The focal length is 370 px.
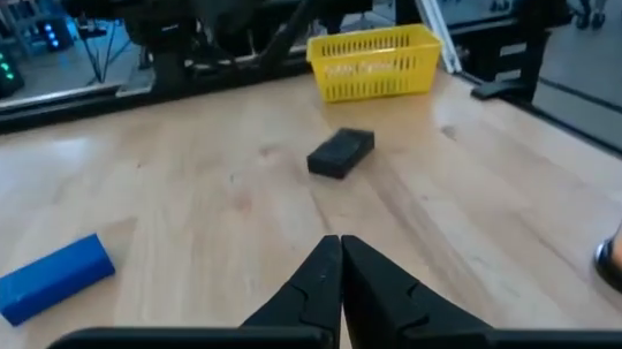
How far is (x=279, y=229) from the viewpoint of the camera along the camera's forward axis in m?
0.26

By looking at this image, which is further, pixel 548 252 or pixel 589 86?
pixel 589 86

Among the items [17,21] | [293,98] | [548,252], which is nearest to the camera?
[548,252]

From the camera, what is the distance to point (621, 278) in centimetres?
19.1

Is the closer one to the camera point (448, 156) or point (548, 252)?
point (548, 252)

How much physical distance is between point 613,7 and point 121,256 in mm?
4610

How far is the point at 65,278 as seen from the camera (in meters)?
0.22

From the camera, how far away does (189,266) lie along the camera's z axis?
24.1cm

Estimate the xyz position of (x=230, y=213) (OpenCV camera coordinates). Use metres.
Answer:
(-0.062, 0.030, 0.285)

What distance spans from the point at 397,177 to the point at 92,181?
28.7 centimetres

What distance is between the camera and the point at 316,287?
0.236ft

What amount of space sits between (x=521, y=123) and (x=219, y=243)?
294 millimetres

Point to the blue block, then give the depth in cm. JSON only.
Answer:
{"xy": [55, 277], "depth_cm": 22.3}

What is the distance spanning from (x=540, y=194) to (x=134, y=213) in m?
0.31

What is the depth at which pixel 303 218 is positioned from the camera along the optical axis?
0.27 metres

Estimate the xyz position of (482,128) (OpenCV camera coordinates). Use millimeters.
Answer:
(160, -43, 354)

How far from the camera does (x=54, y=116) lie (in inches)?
19.95

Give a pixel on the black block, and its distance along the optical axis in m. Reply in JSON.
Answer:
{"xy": [341, 153], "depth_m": 0.312}

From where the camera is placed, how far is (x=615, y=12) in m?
3.42
